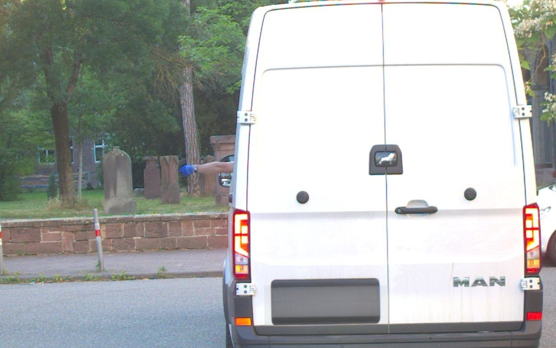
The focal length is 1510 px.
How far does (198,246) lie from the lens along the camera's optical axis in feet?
83.6

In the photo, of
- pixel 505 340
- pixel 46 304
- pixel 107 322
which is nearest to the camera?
pixel 505 340

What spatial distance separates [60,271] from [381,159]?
47.4 feet

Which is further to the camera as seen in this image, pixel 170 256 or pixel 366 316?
pixel 170 256

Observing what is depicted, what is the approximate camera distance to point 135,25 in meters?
41.5

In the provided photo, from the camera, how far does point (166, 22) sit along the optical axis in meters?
40.5

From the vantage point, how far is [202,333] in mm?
14352

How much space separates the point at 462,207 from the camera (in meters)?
9.04

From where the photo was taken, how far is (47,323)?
602 inches

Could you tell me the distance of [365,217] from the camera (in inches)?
358

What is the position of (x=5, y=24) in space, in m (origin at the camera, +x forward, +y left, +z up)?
(42.54, 7.69, 4.17)

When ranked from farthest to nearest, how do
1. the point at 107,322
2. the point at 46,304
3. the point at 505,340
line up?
1. the point at 46,304
2. the point at 107,322
3. the point at 505,340

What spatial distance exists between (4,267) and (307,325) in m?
15.4

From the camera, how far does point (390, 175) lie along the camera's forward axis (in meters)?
9.03

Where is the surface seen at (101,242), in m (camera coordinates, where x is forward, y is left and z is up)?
(25.56, 2.99, -1.16)

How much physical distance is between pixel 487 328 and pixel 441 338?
0.95 feet

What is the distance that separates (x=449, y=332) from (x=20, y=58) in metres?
33.5

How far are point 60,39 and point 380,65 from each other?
104ft

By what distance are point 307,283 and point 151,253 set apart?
53.5 feet

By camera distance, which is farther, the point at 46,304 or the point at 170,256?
the point at 170,256

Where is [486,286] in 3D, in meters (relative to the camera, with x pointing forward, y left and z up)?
(9.03, -1.25, -0.67)

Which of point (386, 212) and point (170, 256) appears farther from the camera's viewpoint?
point (170, 256)

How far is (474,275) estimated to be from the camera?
9026 millimetres
